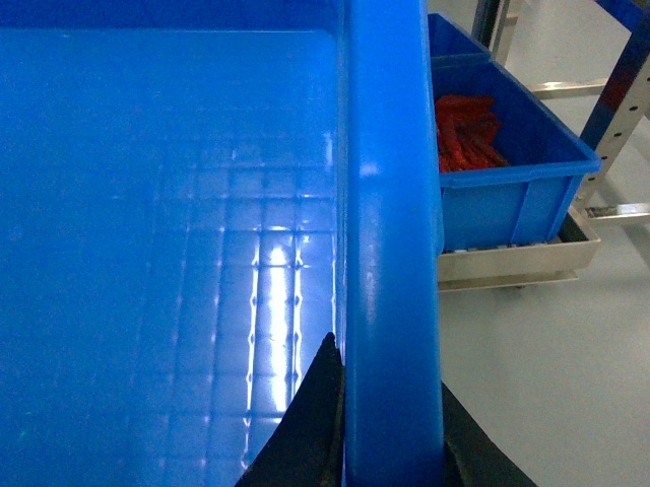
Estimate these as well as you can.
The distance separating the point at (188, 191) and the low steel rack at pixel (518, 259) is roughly 648 millimetres.
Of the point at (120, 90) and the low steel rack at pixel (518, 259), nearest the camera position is the point at (120, 90).
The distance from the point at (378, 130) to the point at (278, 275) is 159 millimetres.
